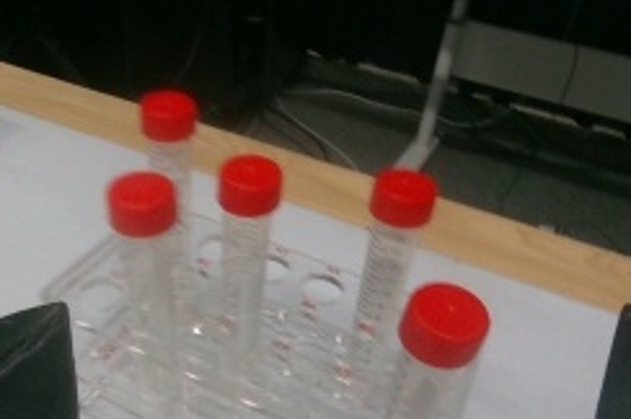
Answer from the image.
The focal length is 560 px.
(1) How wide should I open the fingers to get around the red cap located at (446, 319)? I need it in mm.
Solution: 19 millimeters, roughly.
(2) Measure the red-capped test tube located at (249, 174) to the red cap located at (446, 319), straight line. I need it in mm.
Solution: Somewhere around 77 millimeters.
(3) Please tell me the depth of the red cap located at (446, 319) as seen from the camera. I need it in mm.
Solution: Roughly 136 millimeters from the viewpoint.
